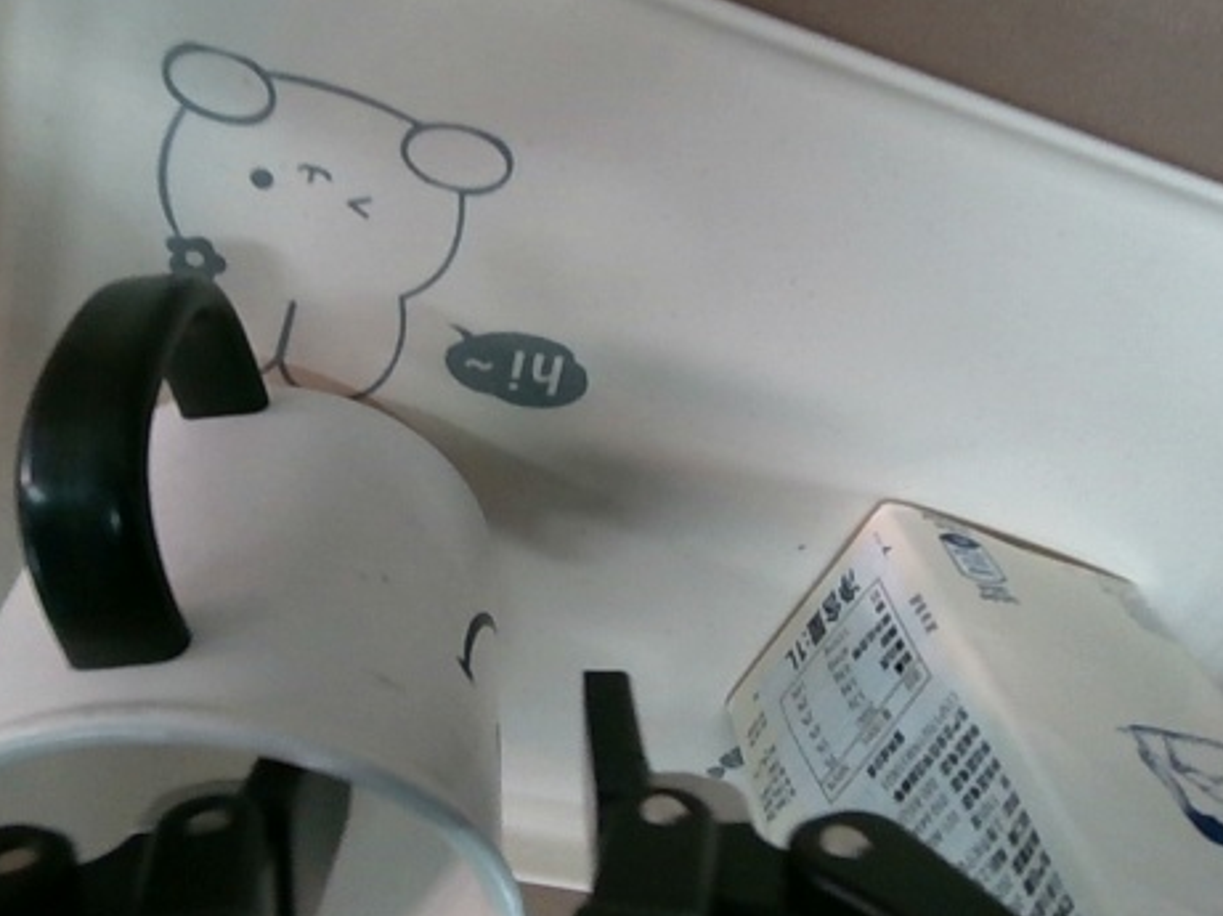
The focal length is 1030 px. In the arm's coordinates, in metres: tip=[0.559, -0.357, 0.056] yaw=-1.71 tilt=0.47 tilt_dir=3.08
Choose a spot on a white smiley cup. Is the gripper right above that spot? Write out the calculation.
White smiley cup: pixel (253, 585)
Spot straight below the gripper: (468, 558)
Offset right in the image ≈ -0.025 m
Offset up in the image ≈ 0.043 m, after correcting for the viewing angle (in raw pixels, the point is below the landing spot)
Image right, in the arm's axes = (cos(yaw), sin(yaw)) = (cos(-1.71), sin(-1.71)) = (-0.139, -0.990)
Image up, in the arm's axes = (-sin(yaw), cos(yaw)) = (0.990, -0.139)
Move = offset right · image right + offset up · image up = -0.025 · (-0.139, -0.990) + 0.043 · (0.990, -0.139) = (0.046, 0.019) m
Target = tip + move = (0.559, -0.357) + (0.046, 0.019) = (0.605, -0.338) m
Length of the move = √(0.046² + 0.019²) = 0.050 m
Lined up (within 0.02 m)? 0.050 ≥ 0.02, so no
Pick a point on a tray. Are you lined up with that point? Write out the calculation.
Tray: pixel (714, 280)
Spot straight below the gripper: (468, 558)
Offset right in the image ≈ 0.049 m
Offset up in the image ≈ 0.047 m
Image right, in the arm's axes = (cos(yaw), sin(yaw)) = (cos(-1.71), sin(-1.71)) = (-0.139, -0.990)
Image up, in the arm's axes = (-sin(yaw), cos(yaw)) = (0.990, -0.139)
Move = offset right · image right + offset up · image up = 0.049 · (-0.139, -0.990) + 0.047 · (0.990, -0.139) = (0.040, -0.055) m
Target = tip + move = (0.559, -0.357) + (0.040, -0.055) = (0.599, -0.412) m
Length of the move = √(0.040² + (-0.055)²) = 0.068 m
Lined up (within 0.02 m)? 0.068 ≥ 0.02, so no
